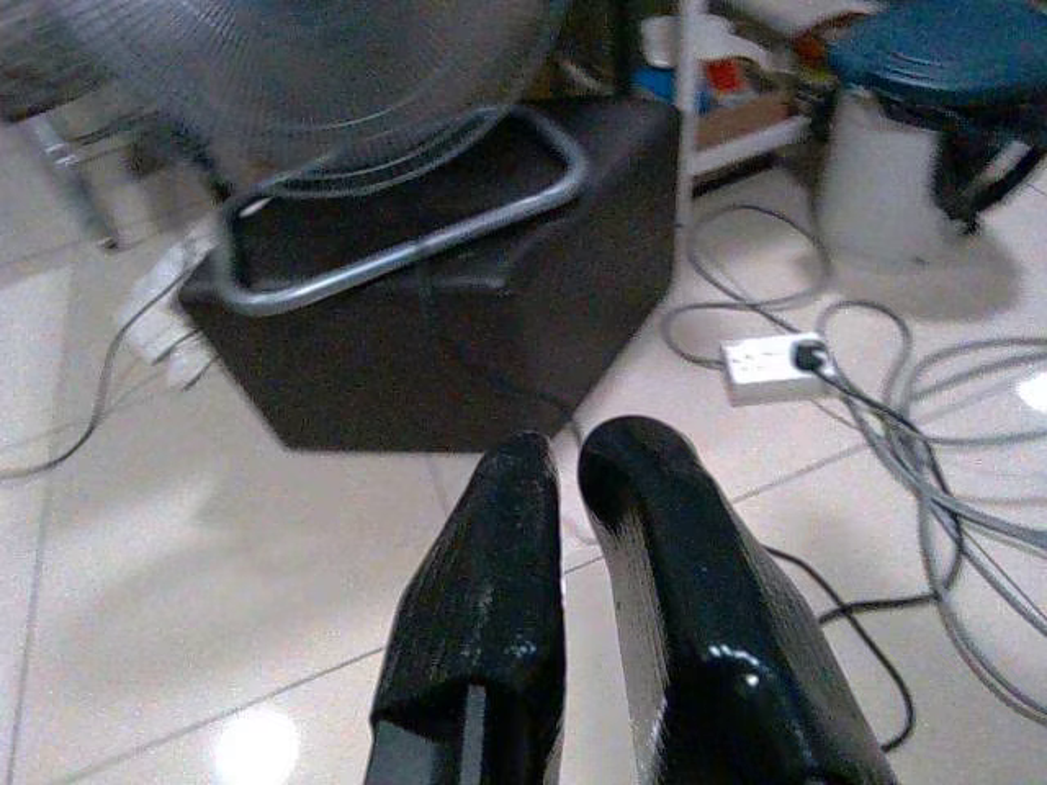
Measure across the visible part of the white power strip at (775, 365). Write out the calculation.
Actual size ≈ 8.9 cm
Endpoints: (772, 338), (779, 401)
Size in pixels = √((779 − 772)² + (401 − 338)²) = 63 px
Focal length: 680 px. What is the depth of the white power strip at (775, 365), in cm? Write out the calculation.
Distance = focal length × actual size ÷ size in pixels = 680 × 8.9 ÷ 63 = 96.1 cm
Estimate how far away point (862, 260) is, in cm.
105.0
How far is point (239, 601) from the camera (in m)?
0.839
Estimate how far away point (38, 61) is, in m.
1.073
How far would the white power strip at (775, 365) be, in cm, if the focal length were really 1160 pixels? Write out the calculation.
Distance = focal length × actual size ÷ size in pixels = 1160 × 8.9 ÷ 63 = 163.9 cm
